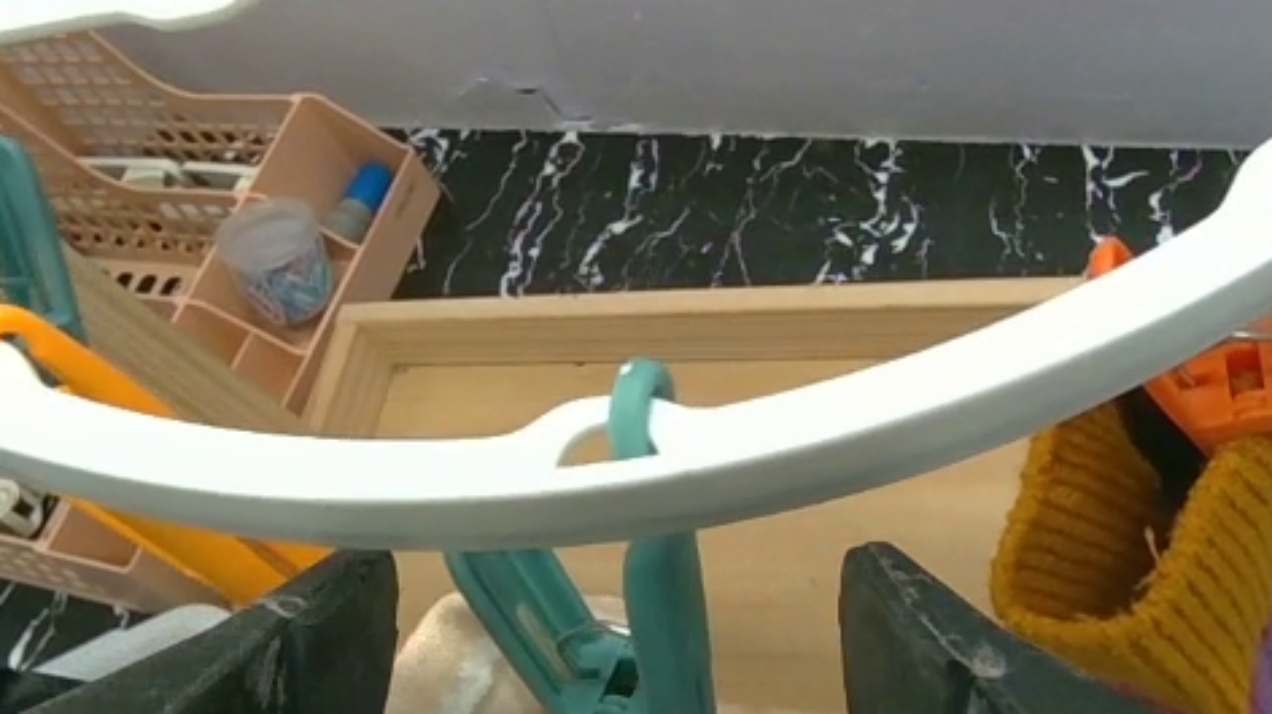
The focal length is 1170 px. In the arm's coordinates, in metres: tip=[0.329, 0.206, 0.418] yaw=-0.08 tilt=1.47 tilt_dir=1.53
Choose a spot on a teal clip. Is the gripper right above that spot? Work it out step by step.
Teal clip: pixel (618, 685)
Where the gripper would land: (611, 564)
Offset right in the picture: about -0.006 m
Offset up in the picture: about -0.009 m
Picture right, in the arm's axes = (cos(yaw), sin(yaw)) = (cos(-0.08), sin(-0.08)) = (0.997, -0.080)
Picture up, in the arm's axes = (-sin(yaw), cos(yaw)) = (0.080, 0.997)
Move = offset right * picture right + offset up * picture up = -0.006 * (0.997, -0.080) + (-0.009) * (0.080, 0.997) = (-0.007, -0.008) m
Target = tip + move = (0.329, 0.206) + (-0.007, -0.008) = (0.322, 0.198) m
Distance to move = sqrt((-0.007)^2 + (-0.008)^2) = 0.011 m
Lined up (within 0.02 m)? 0.011 < 0.02, so yes
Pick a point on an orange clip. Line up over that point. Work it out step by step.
Orange clip: pixel (1254, 389)
Where the gripper would land: (611, 564)
Offset right in the picture: about 0.088 m
Offset up in the picture: about 0.031 m
Picture right, in the arm's axes = (cos(yaw), sin(yaw)) = (cos(-0.08), sin(-0.08)) = (0.997, -0.080)
Picture up, in the arm's axes = (-sin(yaw), cos(yaw)) = (0.080, 0.997)
Move = offset right * picture right + offset up * picture up = 0.088 * (0.997, -0.080) + 0.031 * (0.080, 0.997) = (0.090, 0.024) m
Target = tip + move = (0.329, 0.206) + (0.090, 0.024) = (0.419, 0.230) m
Distance to move = sqrt(0.090^2 + 0.024^2) = 0.093 m
Lined up to begin with (within 0.02 m)? 0.093 >= 0.02, so no
